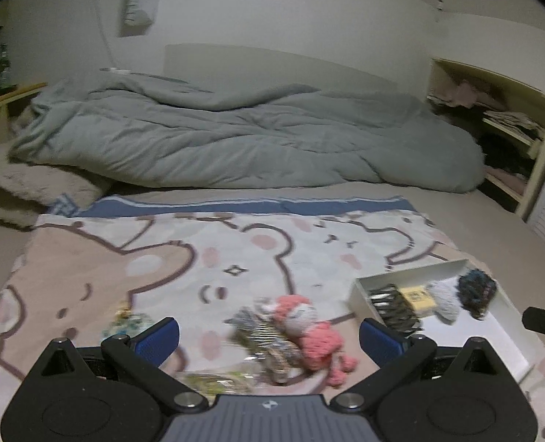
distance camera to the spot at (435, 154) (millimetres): 994
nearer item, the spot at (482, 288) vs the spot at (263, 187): spot at (482, 288)
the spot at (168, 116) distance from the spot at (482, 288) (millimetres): 913
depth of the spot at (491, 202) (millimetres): 968
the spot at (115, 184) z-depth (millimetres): 675
